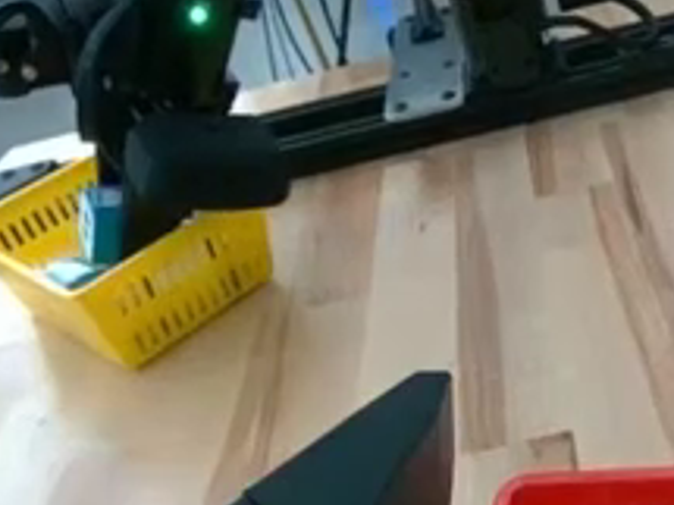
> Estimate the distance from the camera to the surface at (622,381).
38.3 centimeters
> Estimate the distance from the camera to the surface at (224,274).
52.0 centimeters
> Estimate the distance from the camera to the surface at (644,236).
45.8 centimeters
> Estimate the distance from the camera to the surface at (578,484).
27.0 centimeters
